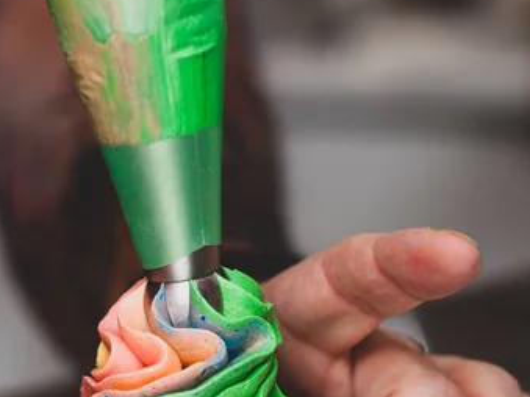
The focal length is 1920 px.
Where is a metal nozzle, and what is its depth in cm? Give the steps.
Position in the image: (182, 283)
Endpoints: (147, 314), (218, 258)
Apparent size = √((218 − 147)² + (314 − 258)²) = 90 px
Physical size ≈ 2.2 cm
Distance = focal length × physical size / apparent size = 1920 × 2.2 / 90 = 46.9 cm
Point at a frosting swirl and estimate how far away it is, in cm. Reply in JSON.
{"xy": [188, 383], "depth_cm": 45.5}
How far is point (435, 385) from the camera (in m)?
0.49
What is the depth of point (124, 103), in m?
0.44
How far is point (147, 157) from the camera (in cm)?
44.6
